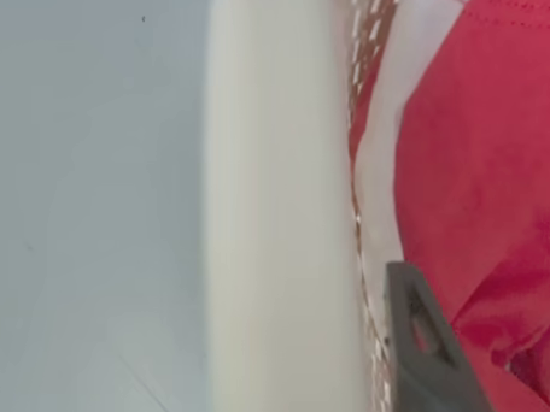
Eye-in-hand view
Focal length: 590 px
Query: Of the point at 480,241 and the point at 3,65, is the latter farther from the camera? (Y/N)
Result: Y
Query: Can you tell how far the point at 50,47 is from the camera?
Result: 18.8 centimetres
Query: Given the point at 496,106 and the point at 0,88, return the one closer to the camera.
Result: the point at 496,106
Query: Depth estimate for the point at 153,387, please.
Result: 17.5 centimetres
Query: What's the depth of the point at 82,245 in this frame?
Result: 18.0 centimetres
